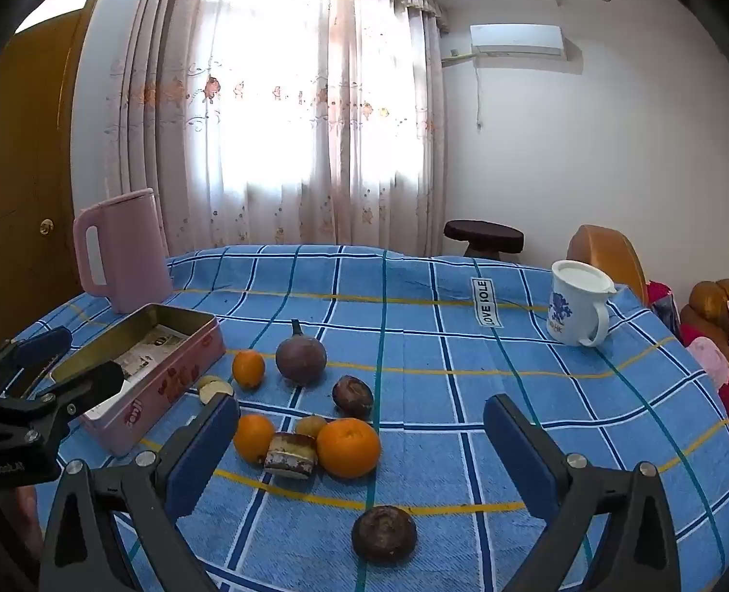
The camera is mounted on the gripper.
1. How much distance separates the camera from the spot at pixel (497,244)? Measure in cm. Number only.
190.7
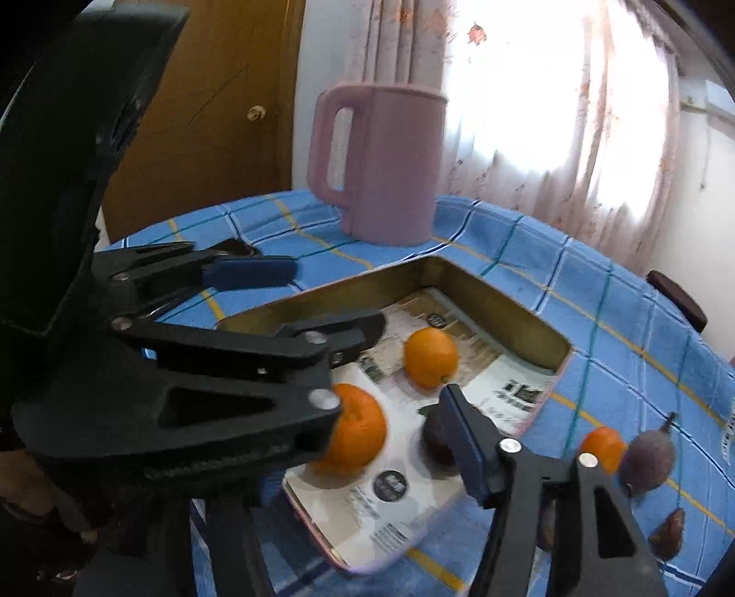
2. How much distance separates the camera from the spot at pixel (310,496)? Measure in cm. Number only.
12.0
